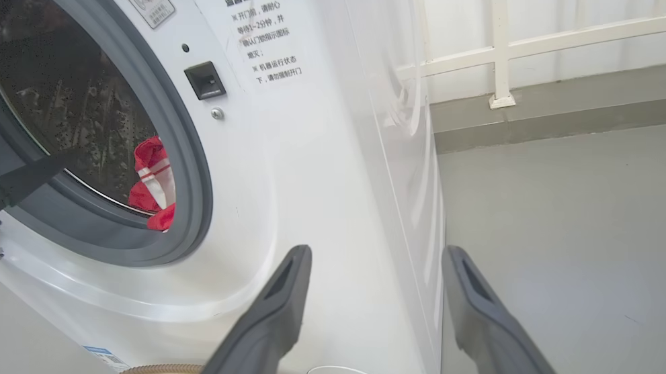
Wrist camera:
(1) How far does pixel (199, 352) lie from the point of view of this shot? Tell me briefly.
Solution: Estimated at 0.416 metres.
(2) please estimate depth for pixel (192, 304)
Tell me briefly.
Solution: About 0.375 metres.
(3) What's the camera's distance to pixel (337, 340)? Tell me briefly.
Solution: Around 0.313 metres.
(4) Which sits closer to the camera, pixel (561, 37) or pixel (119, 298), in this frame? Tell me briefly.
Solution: It looks like pixel (119, 298) is nearer.
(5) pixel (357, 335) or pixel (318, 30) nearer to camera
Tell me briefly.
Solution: Pixel (318, 30), it seems.
